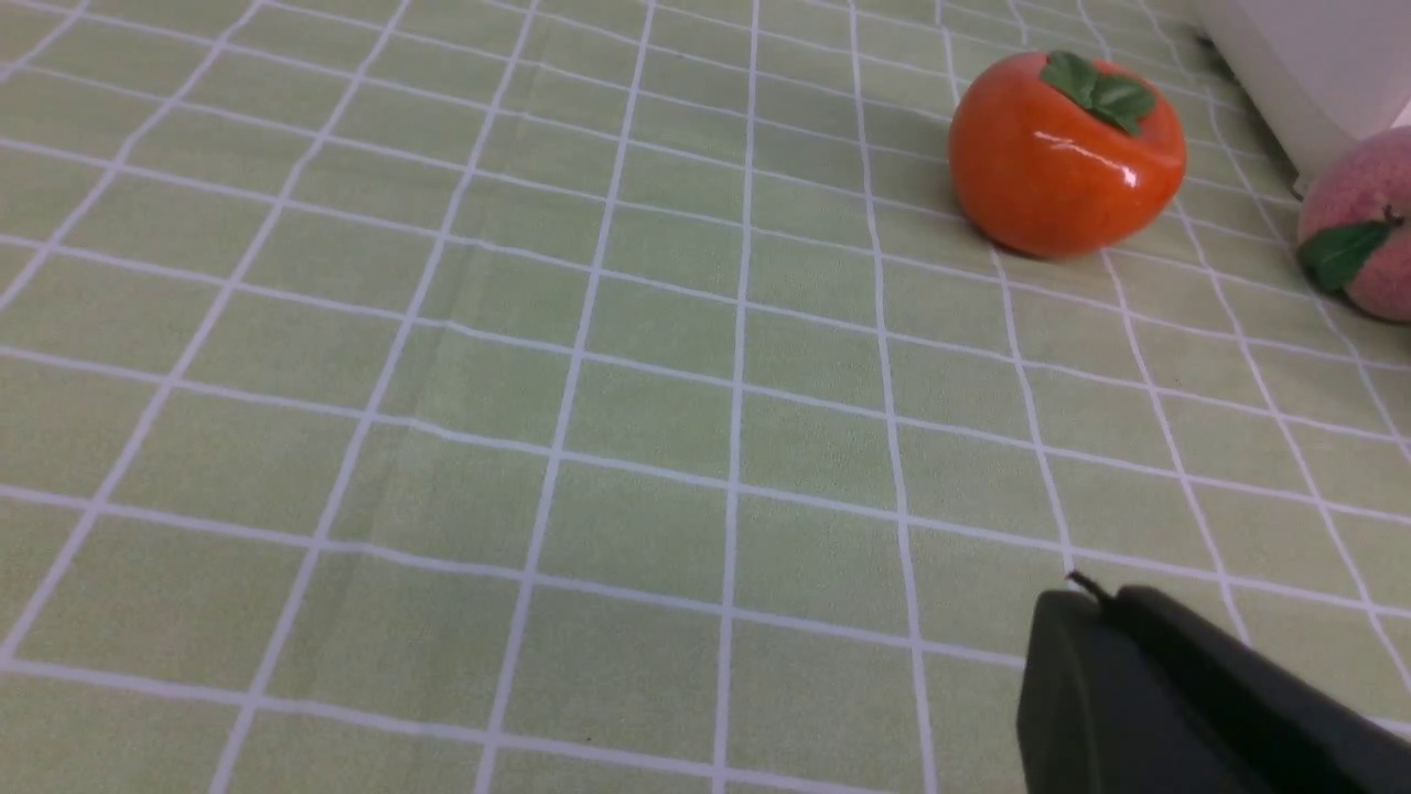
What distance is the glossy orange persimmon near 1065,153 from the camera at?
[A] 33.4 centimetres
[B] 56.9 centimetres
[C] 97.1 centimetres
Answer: A
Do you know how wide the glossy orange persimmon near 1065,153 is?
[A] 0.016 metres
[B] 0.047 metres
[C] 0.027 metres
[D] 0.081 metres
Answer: D
